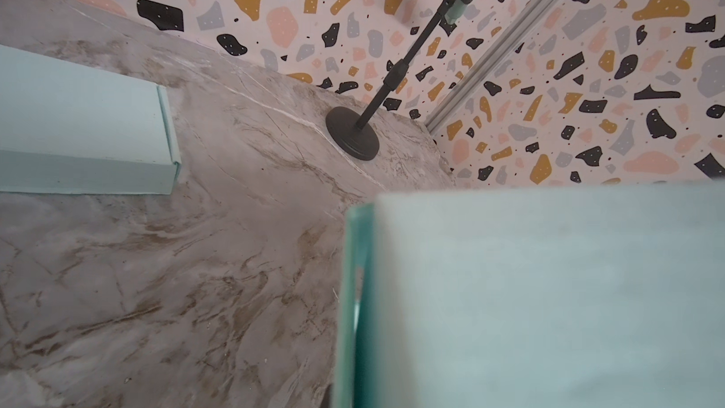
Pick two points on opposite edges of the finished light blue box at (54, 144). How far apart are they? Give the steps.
Actual size ≈ 11.1 cm
Edge pixels: (54, 192), (56, 59)
Size in pixels = √((56 - 54)² + (192 - 59)²) = 133 px
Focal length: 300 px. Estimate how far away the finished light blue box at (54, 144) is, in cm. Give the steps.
Distance from the camera = focal length × actual size / size in pixels = 300 × 11.1 / 133 = 25.0 cm
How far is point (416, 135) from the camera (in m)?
0.758
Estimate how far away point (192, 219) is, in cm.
30.6
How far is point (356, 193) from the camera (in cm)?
48.9
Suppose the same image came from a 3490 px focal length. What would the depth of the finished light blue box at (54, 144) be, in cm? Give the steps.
Distance from the camera = focal length × actual size / size in pixels = 3490 × 11.1 / 133 = 291.3 cm
